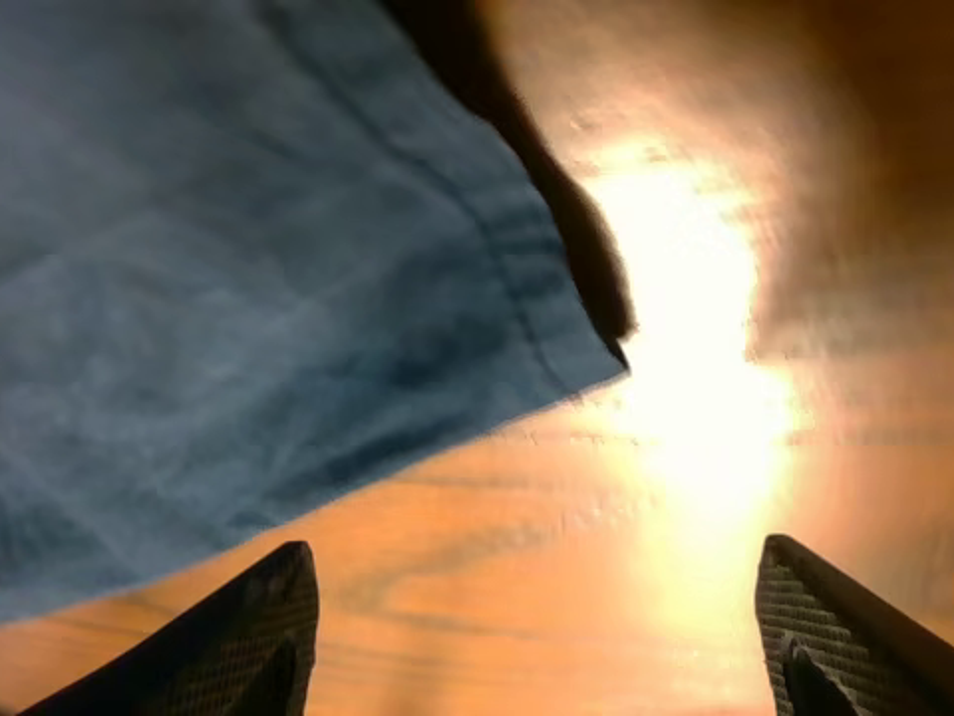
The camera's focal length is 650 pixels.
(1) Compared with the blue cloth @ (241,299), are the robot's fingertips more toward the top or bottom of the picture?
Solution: bottom
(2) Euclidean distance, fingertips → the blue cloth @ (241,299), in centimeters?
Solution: 7.1 centimeters
